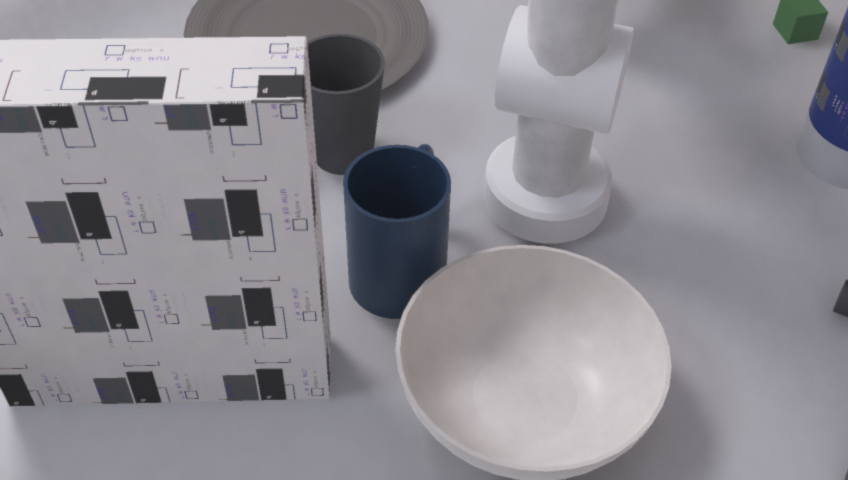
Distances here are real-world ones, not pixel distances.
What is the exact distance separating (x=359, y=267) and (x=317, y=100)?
14.6 cm

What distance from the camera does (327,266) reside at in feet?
2.792

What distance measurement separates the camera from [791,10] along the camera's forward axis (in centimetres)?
102.8

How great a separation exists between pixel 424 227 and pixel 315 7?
0.401 meters

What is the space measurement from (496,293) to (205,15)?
438 millimetres

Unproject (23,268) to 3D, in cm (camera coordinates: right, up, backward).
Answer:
(-24.1, -1.7, -64.9)

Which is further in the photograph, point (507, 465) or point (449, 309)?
point (449, 309)

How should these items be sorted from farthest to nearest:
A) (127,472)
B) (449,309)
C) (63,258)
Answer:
(449,309) → (127,472) → (63,258)

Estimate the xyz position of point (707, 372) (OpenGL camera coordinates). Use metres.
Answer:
(0.208, -0.097, -0.791)

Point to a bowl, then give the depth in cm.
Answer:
[532, 361], 78.9 cm

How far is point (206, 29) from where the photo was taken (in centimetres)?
102.5

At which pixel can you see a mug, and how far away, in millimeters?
(395, 244), 753 millimeters

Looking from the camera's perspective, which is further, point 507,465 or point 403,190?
point 403,190

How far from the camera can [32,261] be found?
64.4 cm

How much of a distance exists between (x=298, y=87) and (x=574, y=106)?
0.267 meters

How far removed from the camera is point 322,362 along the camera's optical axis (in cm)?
73.5

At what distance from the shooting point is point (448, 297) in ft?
2.573

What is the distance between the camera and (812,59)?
3.382ft

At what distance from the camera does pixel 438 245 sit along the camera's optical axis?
776mm
